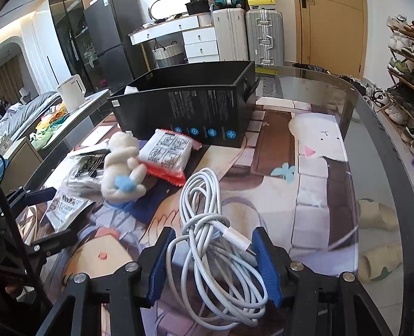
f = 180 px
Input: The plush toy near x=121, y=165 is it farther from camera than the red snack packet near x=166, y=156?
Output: no
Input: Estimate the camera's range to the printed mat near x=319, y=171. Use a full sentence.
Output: The printed mat near x=319, y=171 lies at roughly 16.3 centimetres from the camera.
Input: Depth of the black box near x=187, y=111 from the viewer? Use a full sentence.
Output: The distance from the camera to the black box near x=187, y=111 is 19.2 centimetres.
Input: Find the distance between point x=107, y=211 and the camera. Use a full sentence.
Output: Point x=107, y=211 has a depth from the camera of 17.1 centimetres.
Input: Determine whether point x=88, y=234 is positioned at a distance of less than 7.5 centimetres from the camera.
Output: no
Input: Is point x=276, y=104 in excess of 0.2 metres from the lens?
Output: yes
